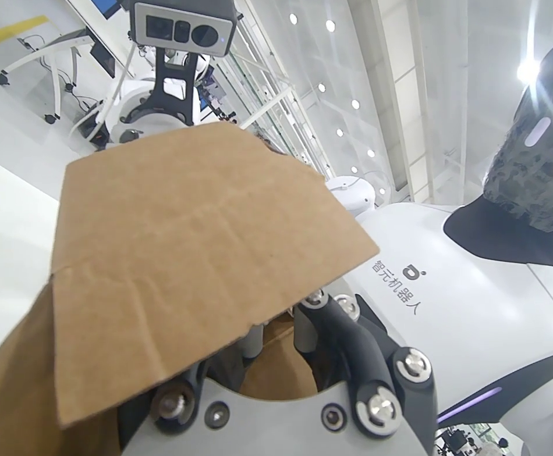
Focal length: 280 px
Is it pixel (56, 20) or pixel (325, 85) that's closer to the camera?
pixel (56, 20)

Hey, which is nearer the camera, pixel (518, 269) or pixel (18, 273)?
pixel (518, 269)

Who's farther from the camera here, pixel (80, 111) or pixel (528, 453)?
pixel (80, 111)

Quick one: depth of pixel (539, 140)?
11.9 inches

